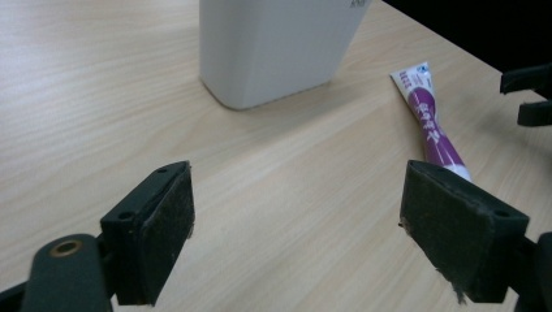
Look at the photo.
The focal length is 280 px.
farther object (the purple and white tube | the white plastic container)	the purple and white tube
